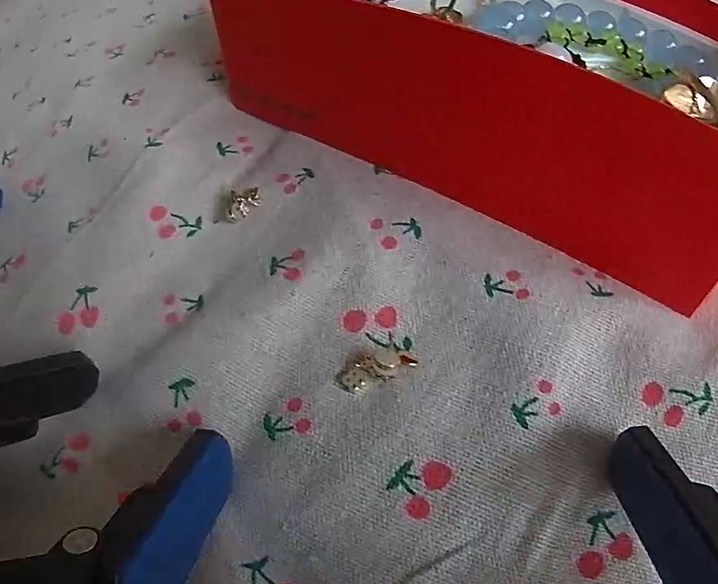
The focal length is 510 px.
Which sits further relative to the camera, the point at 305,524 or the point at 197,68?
the point at 197,68

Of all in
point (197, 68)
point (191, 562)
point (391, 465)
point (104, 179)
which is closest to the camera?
point (191, 562)

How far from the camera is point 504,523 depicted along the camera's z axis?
0.316 ft

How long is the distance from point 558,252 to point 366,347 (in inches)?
2.31

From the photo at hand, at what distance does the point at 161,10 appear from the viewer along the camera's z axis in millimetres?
232

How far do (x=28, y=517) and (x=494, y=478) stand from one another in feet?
0.378

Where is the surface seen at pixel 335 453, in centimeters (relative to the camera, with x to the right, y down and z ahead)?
(-0.6, 3.6, 11.0)

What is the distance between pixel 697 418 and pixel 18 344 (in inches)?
7.39

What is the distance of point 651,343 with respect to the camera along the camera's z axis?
0.368ft

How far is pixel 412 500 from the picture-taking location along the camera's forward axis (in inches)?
4.01

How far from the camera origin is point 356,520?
10.0 centimetres

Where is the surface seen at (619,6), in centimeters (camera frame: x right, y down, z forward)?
(8.8, -10.1, 14.0)

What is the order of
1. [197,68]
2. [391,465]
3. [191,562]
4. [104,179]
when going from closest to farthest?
[191,562], [391,465], [104,179], [197,68]

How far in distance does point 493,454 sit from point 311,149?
112mm

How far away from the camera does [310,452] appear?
11.0 cm

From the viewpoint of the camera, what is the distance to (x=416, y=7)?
154mm

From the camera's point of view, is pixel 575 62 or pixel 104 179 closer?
pixel 575 62

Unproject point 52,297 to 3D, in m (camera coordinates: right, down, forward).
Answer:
(-0.097, 0.002, 0.139)

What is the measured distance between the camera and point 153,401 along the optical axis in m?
0.120

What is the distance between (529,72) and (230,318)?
0.096 m

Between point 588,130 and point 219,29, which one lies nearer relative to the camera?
point 588,130

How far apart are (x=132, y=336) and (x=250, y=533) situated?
0.210 feet

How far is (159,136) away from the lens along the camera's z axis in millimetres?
173
